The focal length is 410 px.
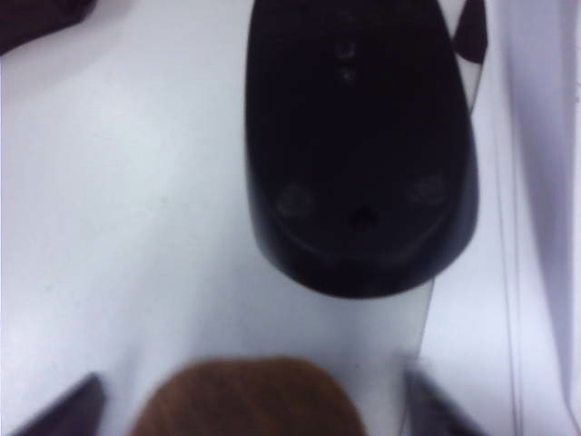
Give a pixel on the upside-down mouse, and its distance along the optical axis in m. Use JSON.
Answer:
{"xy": [359, 146], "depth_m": 0.094}

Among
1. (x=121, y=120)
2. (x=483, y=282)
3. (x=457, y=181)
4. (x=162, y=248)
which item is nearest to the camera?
(x=457, y=181)

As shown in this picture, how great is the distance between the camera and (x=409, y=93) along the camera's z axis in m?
0.098

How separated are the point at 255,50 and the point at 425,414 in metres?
0.101

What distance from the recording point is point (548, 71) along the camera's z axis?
13.1cm

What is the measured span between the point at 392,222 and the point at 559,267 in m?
0.056

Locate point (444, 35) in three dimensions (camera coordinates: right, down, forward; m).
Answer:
(0.039, -0.047, 0.108)

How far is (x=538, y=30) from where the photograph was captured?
13.7cm

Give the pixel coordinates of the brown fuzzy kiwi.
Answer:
[250,393]

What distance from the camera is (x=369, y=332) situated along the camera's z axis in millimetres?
111

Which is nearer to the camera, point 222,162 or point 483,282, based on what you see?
point 483,282

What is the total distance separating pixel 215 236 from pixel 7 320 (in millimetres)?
72

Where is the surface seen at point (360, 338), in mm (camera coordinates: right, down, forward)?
(18, 33, 111)

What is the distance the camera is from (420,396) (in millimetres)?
93

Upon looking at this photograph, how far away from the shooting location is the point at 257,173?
3.85 inches

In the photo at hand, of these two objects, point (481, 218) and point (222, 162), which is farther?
point (222, 162)

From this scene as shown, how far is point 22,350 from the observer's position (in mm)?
127

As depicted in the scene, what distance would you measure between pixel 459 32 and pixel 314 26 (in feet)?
0.193

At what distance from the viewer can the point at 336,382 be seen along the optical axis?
4.24 inches
